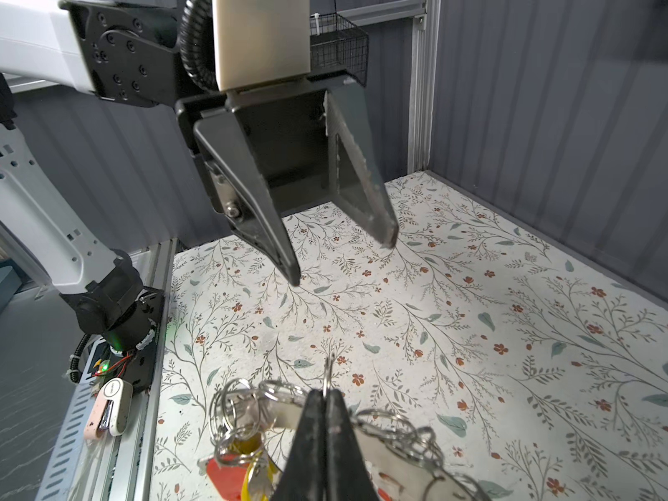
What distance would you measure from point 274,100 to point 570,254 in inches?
23.11

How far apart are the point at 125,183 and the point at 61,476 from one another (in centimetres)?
51.6

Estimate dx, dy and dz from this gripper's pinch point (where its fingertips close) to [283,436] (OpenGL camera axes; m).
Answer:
(-0.059, -0.166, -0.253)

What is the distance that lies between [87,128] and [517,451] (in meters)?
0.86

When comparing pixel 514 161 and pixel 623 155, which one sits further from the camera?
pixel 514 161

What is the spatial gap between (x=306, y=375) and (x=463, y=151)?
2.090 ft

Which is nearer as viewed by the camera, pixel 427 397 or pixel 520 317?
pixel 427 397

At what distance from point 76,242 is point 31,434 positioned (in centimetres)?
26.4

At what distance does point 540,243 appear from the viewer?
21.32 inches

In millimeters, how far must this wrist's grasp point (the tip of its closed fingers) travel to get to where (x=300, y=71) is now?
153

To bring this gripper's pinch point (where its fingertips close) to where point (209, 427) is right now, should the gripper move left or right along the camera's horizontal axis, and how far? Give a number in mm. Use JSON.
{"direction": "left", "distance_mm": 158}

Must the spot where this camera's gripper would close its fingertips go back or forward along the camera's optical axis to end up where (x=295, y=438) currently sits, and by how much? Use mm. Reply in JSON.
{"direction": "back", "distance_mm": 23}

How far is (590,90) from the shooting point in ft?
1.46

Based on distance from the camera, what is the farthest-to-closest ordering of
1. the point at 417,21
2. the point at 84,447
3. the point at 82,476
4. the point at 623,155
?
the point at 417,21 > the point at 623,155 > the point at 84,447 > the point at 82,476

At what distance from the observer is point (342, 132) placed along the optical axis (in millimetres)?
143

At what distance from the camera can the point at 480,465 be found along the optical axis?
306 millimetres

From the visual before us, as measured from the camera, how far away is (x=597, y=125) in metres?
0.45

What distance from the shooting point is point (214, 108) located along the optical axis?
0.14m

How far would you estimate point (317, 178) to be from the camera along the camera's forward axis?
0.18m

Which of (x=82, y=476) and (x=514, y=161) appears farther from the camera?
(x=514, y=161)

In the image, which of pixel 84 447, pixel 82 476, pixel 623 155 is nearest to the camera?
pixel 82 476

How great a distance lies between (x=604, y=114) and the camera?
438 millimetres

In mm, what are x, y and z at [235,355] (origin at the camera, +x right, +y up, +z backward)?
(-156, -154, -440)

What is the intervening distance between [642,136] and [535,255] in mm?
207

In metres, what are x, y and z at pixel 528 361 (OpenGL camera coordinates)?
(0.255, -0.136, -0.380)

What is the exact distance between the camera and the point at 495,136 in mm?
626

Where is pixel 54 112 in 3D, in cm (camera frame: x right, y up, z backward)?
(-54.2, 25.0, -52.1)
